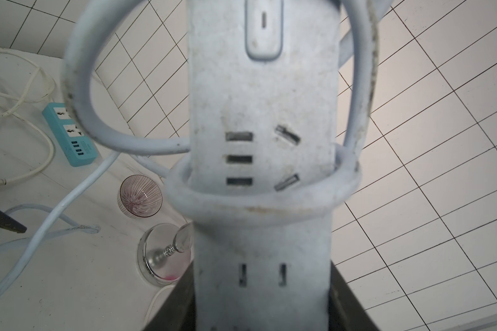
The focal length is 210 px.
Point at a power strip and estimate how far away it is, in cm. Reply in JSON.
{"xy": [76, 145], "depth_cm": 51.5}
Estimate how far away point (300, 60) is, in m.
0.06
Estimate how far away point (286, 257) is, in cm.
7.1
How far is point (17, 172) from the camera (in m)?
0.42
